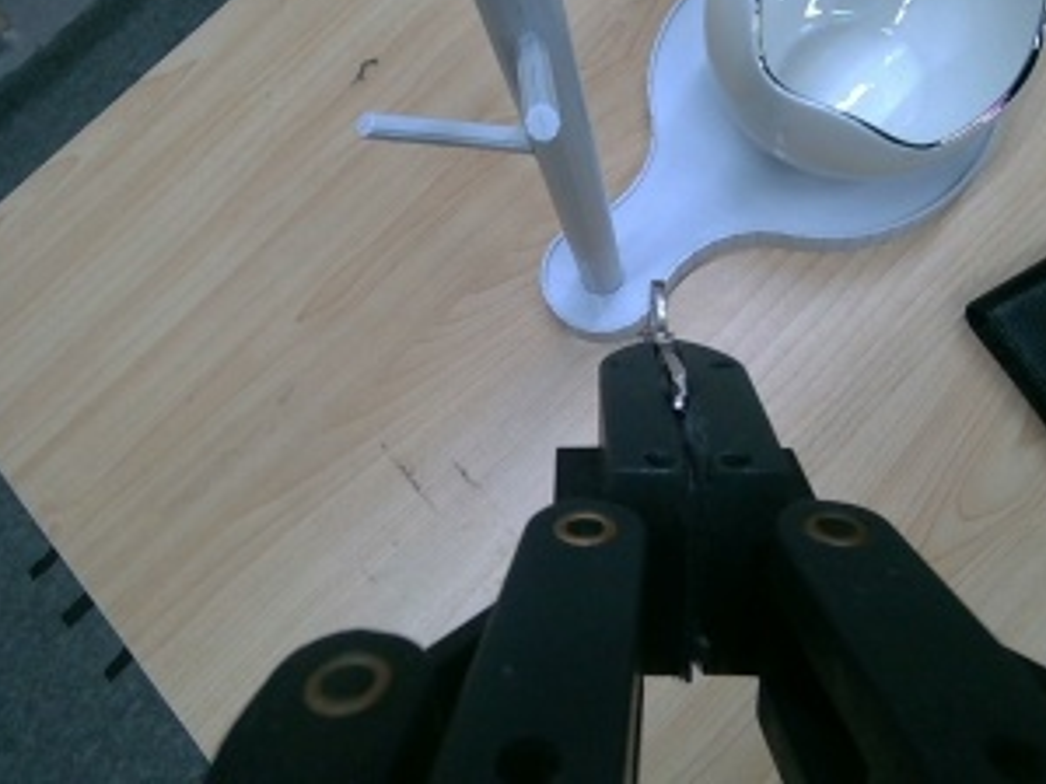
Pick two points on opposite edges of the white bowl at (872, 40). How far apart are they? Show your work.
Actual span ≈ 12.5 cm
Edge pixels: (711, 61), (1033, 61)
Span in the image = 1033 - 711 = 322 px
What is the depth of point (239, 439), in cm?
36.3
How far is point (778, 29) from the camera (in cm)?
34.9
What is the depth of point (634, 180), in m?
0.374
